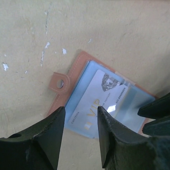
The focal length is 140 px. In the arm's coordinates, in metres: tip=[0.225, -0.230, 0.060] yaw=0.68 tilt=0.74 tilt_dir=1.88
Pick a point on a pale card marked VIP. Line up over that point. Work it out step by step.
Pale card marked VIP: pixel (97, 101)
Going straight down, the gripper lands at: (73, 101)
Error right in the picture ~ 0.032 m
Error up in the picture ~ -0.002 m
Picture right, in the arm's axes = (cos(yaw), sin(yaw)) = (cos(0.68), sin(0.68)) = (0.778, 0.629)
Picture up, in the arm's axes = (-sin(yaw), cos(yaw)) = (-0.629, 0.778)
Move = error right * picture right + error up * picture up = 0.032 * (0.778, 0.629) + (-0.002) * (-0.629, 0.778) = (0.026, 0.019) m
Goal = tip + move = (0.225, -0.230) + (0.026, 0.019) = (0.251, -0.211) m
Length of the move = sqrt(0.026**2 + 0.019**2) = 0.032 m
Lined up to begin with (within 0.02 m)? 0.032 >= 0.02, so no
